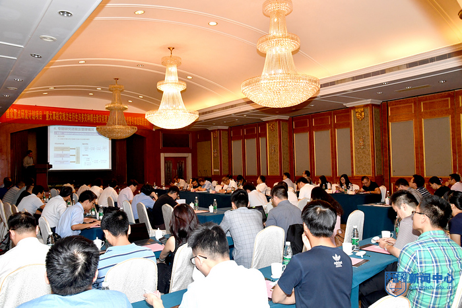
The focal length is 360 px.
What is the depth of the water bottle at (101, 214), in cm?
543.0
